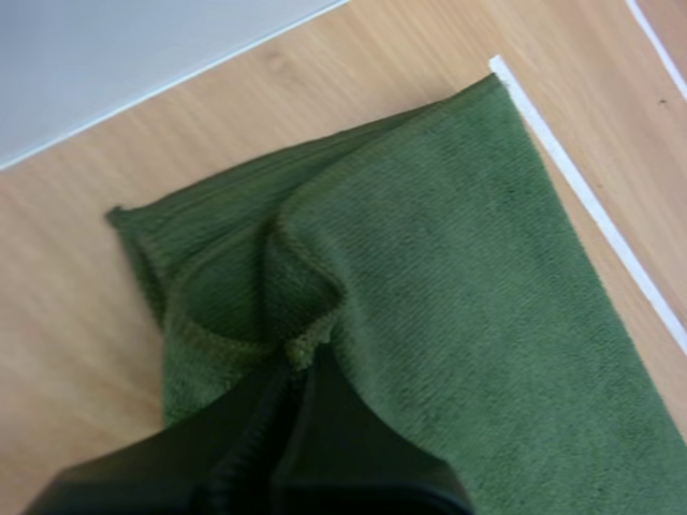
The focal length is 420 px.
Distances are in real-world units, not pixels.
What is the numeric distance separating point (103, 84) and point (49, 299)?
6.7 centimetres

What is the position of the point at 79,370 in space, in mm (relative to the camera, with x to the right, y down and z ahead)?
(-73, 31, 112)

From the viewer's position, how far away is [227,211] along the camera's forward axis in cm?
13.2

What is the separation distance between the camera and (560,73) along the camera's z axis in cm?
22.5

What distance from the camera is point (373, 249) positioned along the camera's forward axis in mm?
149

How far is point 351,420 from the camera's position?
0.248 feet

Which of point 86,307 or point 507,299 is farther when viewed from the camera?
point 507,299

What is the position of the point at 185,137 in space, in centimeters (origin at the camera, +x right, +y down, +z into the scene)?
(-5.4, -3.8, 13.5)

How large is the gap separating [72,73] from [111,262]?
0.06 meters

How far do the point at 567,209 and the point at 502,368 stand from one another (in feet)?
0.30

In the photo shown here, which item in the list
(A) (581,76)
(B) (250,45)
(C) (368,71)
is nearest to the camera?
(B) (250,45)

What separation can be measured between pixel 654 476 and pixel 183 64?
26.3 cm

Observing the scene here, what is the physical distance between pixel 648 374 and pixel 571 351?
0.06 metres

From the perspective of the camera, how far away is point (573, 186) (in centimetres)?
21.2

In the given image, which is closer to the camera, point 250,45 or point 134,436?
point 134,436

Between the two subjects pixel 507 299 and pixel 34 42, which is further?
pixel 507 299

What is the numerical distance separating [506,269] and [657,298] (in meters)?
0.12

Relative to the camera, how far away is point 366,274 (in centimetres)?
14.5

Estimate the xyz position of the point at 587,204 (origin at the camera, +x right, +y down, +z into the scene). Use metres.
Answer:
(0.122, -0.026, 0.214)

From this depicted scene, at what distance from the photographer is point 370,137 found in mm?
161

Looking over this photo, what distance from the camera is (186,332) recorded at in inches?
4.49

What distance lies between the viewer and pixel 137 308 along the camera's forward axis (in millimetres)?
121

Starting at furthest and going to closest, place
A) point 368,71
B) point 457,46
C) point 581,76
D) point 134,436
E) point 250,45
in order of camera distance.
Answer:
1. point 581,76
2. point 457,46
3. point 368,71
4. point 250,45
5. point 134,436
